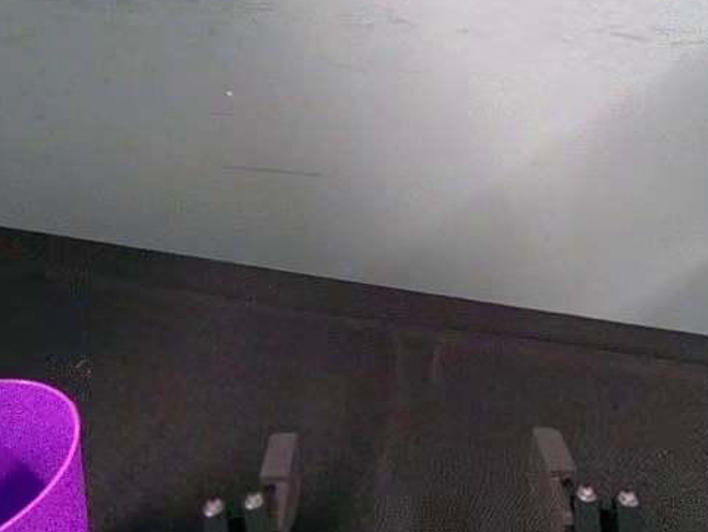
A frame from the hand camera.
Identify the one closer to the camera: point (470, 519) or point (645, 197).
=> point (470, 519)
I'd like the distance from the camera to point (256, 121). Measure in inches.
=> roughly 26.4 inches
From where this photo was taken, how far away is point (247, 71) in inches?
=> roughly 25.4 inches
Now find how far point (451, 269) is from point (293, 206). Measure in inches.
=> roughly 8.3 inches
Let me check the distance from point (306, 135) to point (645, 197). Measure in inches.
=> roughly 15.0 inches
Give me the depth of point (451, 269). Measure in inches.
=> roughly 27.9 inches
